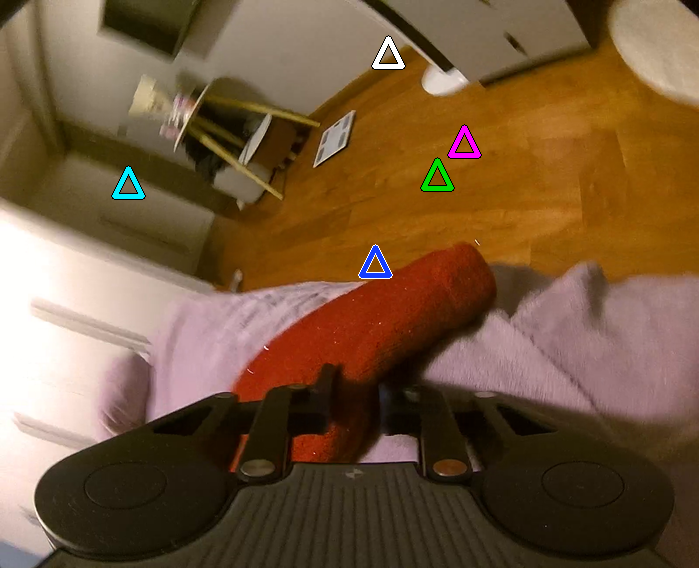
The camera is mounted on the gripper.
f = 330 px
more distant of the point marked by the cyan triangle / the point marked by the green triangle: the point marked by the cyan triangle
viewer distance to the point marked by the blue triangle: 110.6 cm
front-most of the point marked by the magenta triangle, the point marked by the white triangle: the point marked by the magenta triangle
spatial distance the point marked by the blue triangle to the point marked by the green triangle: 36.2 cm
